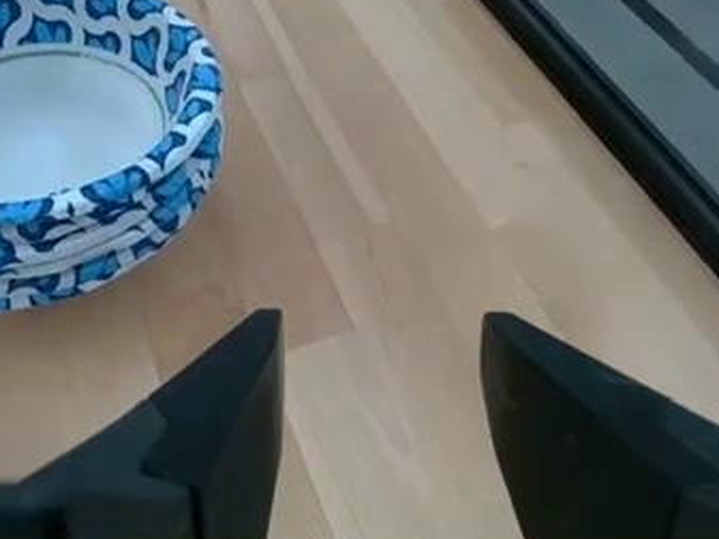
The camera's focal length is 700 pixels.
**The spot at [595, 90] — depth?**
about 42.4 centimeters

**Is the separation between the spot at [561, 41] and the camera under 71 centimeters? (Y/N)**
Y

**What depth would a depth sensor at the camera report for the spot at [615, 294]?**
about 34.6 centimeters

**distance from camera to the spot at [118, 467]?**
about 6.0 centimeters

